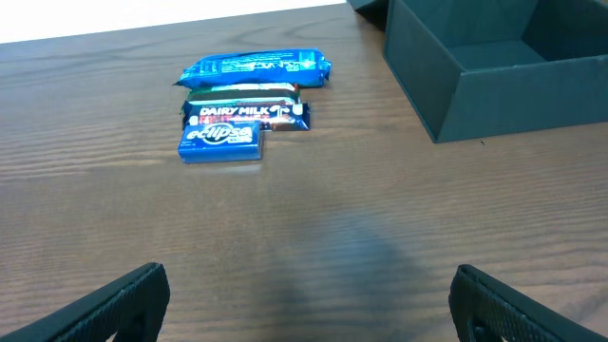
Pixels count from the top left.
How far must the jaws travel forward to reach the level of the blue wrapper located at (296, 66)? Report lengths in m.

0.298 metres

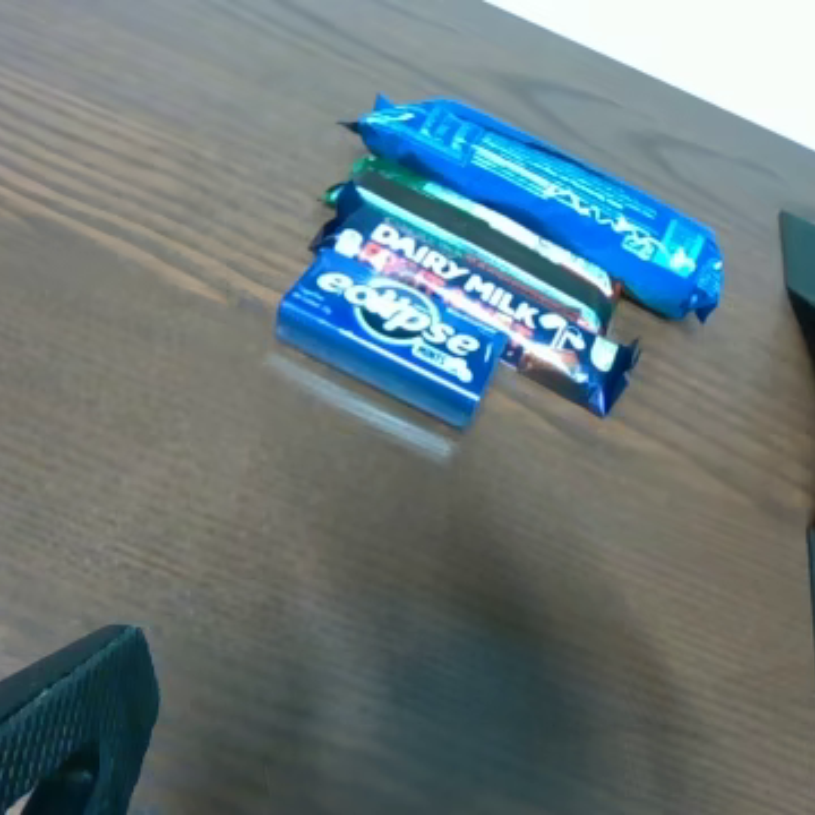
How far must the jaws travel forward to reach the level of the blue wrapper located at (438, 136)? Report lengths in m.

0.271 metres

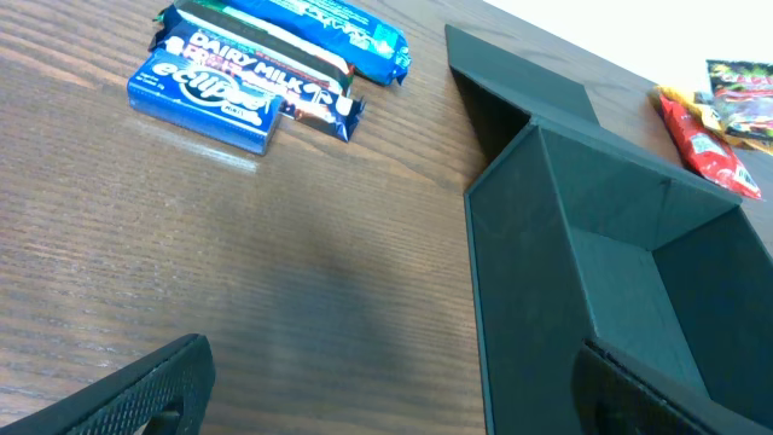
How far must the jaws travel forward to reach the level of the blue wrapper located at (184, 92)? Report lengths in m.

0.159 metres

